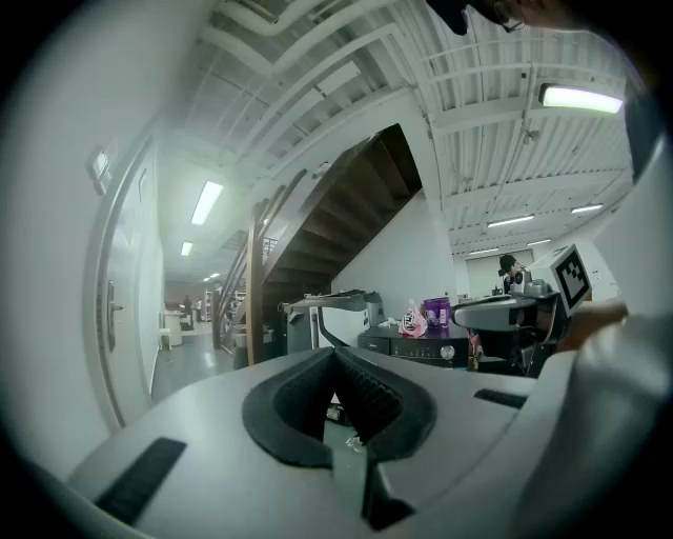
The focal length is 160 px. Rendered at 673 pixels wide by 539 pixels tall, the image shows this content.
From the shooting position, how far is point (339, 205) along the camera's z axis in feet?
5.48

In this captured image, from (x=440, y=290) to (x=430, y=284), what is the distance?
0.468 ft

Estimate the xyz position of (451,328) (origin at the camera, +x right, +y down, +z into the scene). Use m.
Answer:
(0.671, 0.328, 0.744)

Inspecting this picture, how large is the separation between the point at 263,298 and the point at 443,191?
2.90 metres

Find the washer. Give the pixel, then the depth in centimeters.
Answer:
[422,346], 65.5 centimeters

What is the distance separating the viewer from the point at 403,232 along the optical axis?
2.14 metres

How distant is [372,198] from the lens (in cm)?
185.4

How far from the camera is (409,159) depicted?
1.51 metres

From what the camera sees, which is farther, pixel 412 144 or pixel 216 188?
pixel 216 188

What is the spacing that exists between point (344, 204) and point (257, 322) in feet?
5.51

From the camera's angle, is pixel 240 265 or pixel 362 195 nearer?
pixel 362 195

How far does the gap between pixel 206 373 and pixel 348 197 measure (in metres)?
2.97

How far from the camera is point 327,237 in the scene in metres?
1.82

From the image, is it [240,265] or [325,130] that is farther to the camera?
[240,265]

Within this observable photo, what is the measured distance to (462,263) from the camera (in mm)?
4462

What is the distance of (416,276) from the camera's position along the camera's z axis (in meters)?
2.00

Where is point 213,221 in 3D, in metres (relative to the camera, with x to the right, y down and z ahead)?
(-2.210, -0.920, 2.499)

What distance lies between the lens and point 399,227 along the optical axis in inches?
85.41
